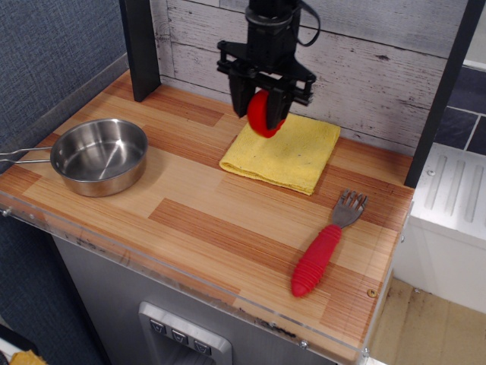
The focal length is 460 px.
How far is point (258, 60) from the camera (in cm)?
41.1
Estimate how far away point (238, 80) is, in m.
0.43
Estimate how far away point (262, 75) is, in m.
0.44
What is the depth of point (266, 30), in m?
0.39
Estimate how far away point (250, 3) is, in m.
0.38
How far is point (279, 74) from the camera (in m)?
0.41
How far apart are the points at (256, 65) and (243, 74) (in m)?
0.02
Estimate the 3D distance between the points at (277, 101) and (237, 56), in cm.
5.5
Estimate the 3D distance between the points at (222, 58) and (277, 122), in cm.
8.1
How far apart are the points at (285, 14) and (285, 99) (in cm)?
7.5
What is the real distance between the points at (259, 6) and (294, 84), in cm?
7.9
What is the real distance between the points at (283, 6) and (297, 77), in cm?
6.1
